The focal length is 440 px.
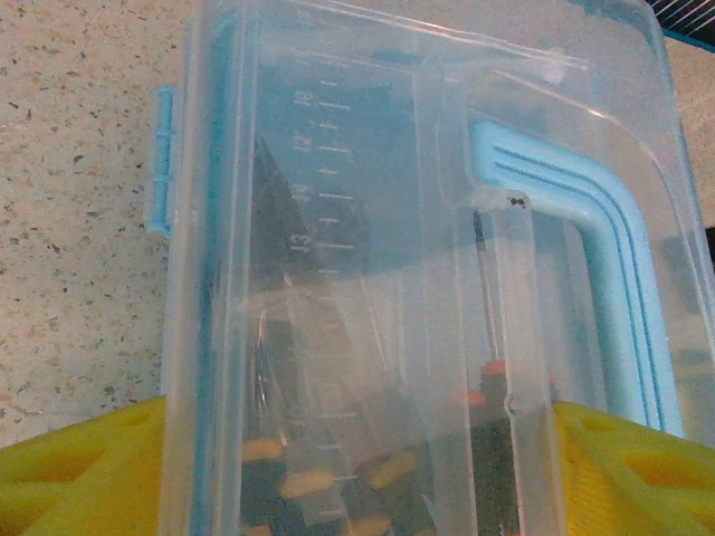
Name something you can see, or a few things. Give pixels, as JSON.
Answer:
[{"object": "bent pale blue handle", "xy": [603, 257]}]

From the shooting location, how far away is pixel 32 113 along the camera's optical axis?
0.174 metres

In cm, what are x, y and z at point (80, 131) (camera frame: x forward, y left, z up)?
(18.1, 11.6, 5.7)

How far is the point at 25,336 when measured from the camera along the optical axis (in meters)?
0.158

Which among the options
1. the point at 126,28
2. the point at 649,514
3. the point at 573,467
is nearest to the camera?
the point at 649,514

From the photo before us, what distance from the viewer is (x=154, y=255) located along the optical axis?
0.600 ft

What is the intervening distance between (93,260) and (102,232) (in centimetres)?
1.2

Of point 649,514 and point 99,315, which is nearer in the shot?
point 649,514

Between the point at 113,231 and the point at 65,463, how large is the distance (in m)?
0.128

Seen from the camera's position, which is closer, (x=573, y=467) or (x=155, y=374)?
(x=573, y=467)

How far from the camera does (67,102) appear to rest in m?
0.181

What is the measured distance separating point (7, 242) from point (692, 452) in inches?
8.32

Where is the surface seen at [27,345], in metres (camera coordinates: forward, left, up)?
(0.158, 0.121, -0.029)

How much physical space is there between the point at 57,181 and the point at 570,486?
200 millimetres

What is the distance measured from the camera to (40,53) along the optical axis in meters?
0.180

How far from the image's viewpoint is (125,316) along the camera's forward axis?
0.569ft

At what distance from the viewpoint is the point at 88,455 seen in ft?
0.227

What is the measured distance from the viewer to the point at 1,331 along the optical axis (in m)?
0.156
